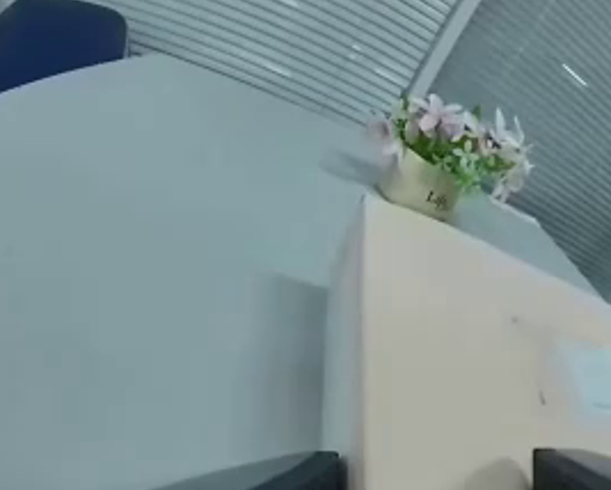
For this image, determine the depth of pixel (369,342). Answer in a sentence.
Pixel (369,342) sits about 10.7 centimeters away.

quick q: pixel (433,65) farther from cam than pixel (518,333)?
Yes

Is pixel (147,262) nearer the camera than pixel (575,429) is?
No

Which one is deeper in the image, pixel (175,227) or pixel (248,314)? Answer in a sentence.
Pixel (175,227) is farther.

